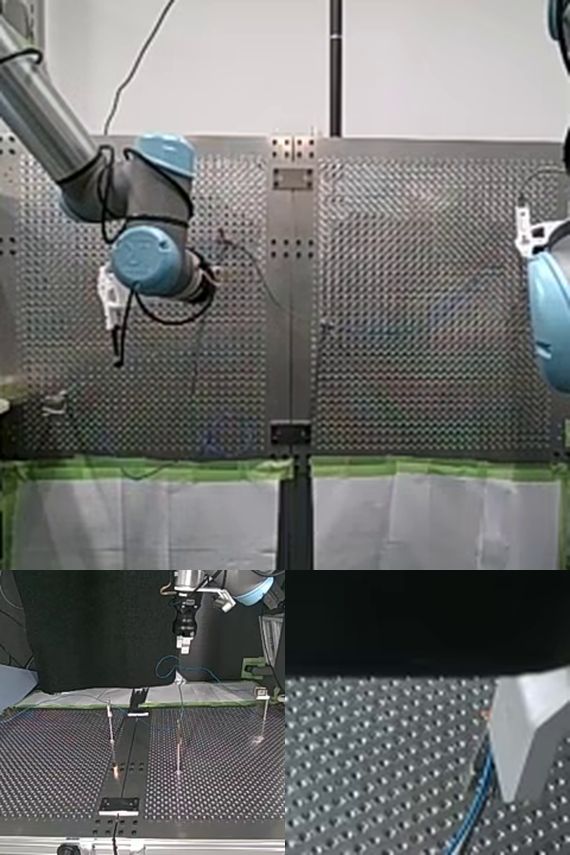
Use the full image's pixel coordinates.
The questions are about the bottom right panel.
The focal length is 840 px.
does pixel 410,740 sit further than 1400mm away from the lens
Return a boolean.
false

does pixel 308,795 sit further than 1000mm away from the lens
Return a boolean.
false

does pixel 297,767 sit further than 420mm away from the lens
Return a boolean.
true

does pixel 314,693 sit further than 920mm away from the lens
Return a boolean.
false

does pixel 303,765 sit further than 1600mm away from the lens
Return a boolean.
false

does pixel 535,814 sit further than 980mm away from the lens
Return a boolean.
false

